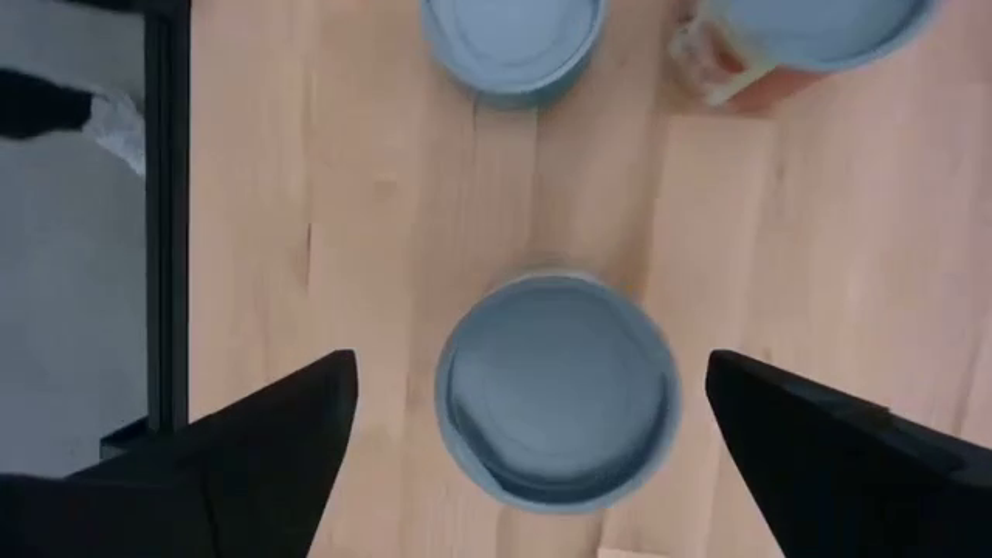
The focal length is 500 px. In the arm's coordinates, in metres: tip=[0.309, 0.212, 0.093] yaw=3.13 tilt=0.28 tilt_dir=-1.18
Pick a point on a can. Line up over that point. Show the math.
Can: pixel (752, 47)
Spot straight below the gripper: (543, 342)
Gap right in the image ~ 0.058 m
Gap up in the image ~ 0.082 m
Image right, in the arm's axes = (cos(yaw), sin(yaw)) = (cos(3.13), sin(3.13)) = (-1.000, 0.012)
Image up, in the arm's axes = (-sin(yaw), cos(yaw)) = (-0.012, -1.000)
Move = gap right * image right + gap up * image up = 0.058 * (-1.000, 0.012) + 0.082 * (-0.012, -1.000) = (-0.059, -0.081) m
New position = tip + move = (0.309, 0.212) + (-0.059, -0.081) = (0.250, 0.131) m
Distance to move = sqrt((-0.059)**2 + (-0.081)**2) = 0.100 m
Lined up already (within 0.02 m)? 0.100 >= 0.02, so no
